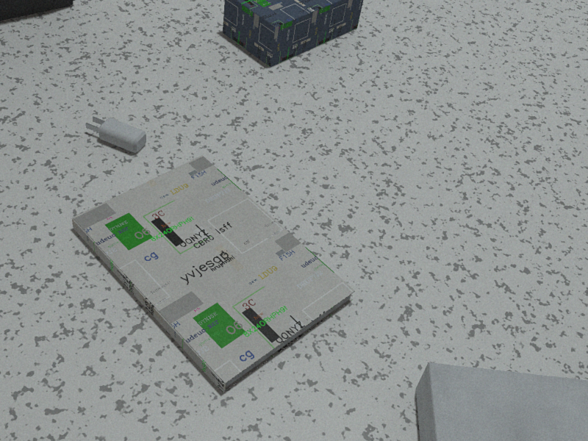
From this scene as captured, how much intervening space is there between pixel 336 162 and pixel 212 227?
18.3cm

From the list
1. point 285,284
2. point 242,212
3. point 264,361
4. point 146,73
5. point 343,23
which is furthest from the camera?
point 343,23

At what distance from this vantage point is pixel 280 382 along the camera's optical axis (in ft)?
2.00

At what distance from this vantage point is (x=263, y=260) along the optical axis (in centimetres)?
67.9

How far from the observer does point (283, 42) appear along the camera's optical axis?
90.6 cm

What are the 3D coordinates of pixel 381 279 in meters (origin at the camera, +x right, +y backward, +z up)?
(0.084, -0.700, -0.057)

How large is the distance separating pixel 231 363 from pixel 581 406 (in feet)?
0.93

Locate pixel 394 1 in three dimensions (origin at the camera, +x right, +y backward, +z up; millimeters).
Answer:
(149, -1075, 325)

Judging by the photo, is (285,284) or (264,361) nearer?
(264,361)

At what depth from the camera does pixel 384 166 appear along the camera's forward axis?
81.6cm

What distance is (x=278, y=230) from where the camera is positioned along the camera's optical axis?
0.71m

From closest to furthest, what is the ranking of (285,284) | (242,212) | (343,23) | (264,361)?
1. (264,361)
2. (285,284)
3. (242,212)
4. (343,23)

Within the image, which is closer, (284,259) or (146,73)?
(284,259)

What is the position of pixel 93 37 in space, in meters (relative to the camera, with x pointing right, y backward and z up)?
(-0.254, -0.915, 0.232)

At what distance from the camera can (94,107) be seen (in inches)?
32.33

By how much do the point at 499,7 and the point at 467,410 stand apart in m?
0.74

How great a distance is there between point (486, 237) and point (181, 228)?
0.32 meters

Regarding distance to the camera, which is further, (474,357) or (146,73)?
(146,73)

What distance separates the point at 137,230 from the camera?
68.5cm

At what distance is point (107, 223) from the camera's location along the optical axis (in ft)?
2.25

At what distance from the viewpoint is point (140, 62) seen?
2.925 ft

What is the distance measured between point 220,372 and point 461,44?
63.8 cm

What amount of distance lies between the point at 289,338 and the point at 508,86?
0.52 metres
